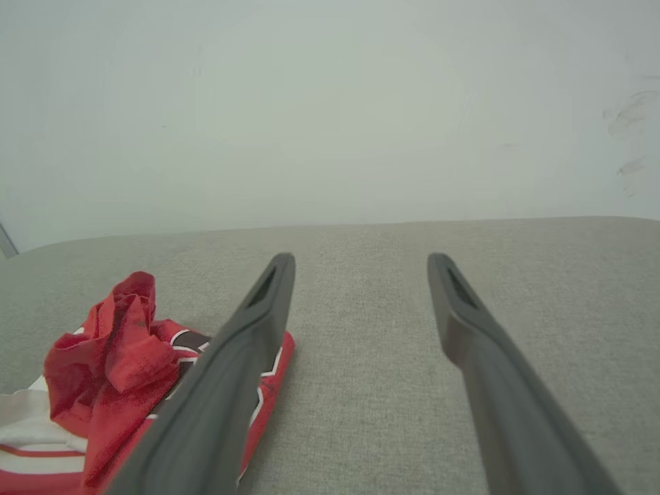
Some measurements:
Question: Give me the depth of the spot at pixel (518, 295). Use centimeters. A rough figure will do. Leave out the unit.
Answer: 30

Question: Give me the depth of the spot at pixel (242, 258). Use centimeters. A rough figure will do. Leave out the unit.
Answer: 44

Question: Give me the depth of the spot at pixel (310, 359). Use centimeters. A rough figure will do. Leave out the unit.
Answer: 27

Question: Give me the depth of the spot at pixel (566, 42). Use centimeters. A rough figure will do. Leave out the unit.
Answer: 47

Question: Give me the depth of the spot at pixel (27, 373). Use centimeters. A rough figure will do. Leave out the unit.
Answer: 31

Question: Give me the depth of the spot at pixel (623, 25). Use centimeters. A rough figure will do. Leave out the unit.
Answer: 44

